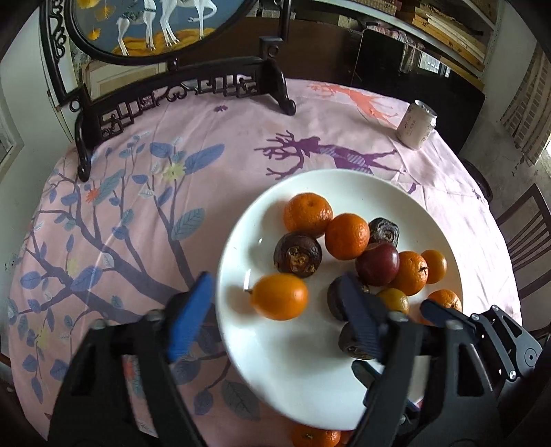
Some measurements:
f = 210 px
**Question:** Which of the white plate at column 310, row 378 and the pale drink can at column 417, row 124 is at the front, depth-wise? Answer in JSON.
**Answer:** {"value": "white plate"}

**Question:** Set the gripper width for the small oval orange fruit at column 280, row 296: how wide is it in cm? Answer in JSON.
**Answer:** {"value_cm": 4.2}

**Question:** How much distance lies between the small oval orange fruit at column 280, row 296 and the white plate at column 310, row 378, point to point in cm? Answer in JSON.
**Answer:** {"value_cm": 7.8}

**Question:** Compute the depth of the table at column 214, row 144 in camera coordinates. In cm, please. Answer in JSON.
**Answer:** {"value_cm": 27.0}

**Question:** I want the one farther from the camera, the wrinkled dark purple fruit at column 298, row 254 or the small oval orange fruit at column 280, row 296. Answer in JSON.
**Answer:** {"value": "wrinkled dark purple fruit"}

